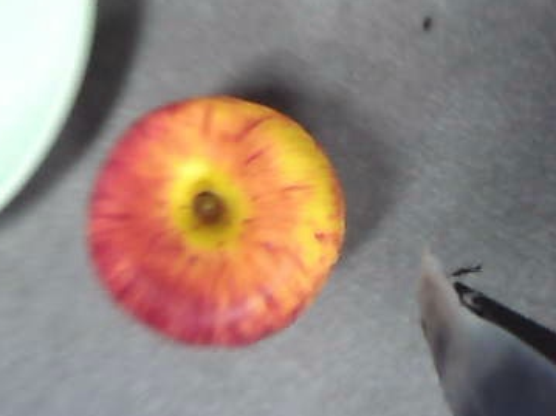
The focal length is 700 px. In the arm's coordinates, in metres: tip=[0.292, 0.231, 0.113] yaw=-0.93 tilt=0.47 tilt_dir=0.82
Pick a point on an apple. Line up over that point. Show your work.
Apple: at (216, 223)
Going straight down, the gripper lands at: (199, 269)
Offset right in the picture ≈ 0.004 m
Offset up in the picture ≈ 0.012 m
Picture right, in the arm's axes = (cos(yaw), sin(yaw)) = (cos(-0.93), sin(-0.93)) = (0.598, -0.802)
Picture up, in the arm's axes = (-sin(yaw), cos(yaw)) = (0.802, 0.598)
Move = offset right × picture right + offset up × picture up = 0.004 × (0.598, -0.802) + 0.012 × (0.802, 0.598) = (0.012, 0.004) m
Target = tip + move = (0.292, 0.231) + (0.012, 0.004) = (0.304, 0.235) m
Length of the move = √(0.012² + 0.004²) = 0.013 m
Lined up to begin with (within 0.02 m)? 0.013 < 0.02, so yes
